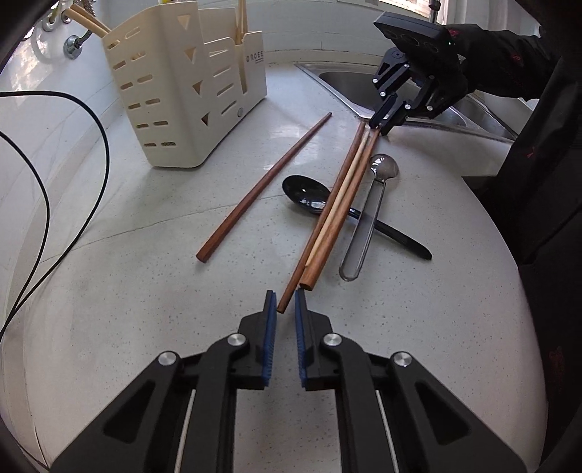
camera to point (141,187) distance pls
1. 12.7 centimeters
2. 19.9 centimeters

2

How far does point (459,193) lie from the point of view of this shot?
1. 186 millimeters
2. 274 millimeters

1

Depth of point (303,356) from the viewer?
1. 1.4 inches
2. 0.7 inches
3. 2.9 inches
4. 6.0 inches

3

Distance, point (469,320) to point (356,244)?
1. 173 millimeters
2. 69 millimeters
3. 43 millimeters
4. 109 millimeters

4

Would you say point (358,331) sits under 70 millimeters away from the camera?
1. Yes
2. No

2

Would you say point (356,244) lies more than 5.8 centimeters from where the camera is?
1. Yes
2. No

1

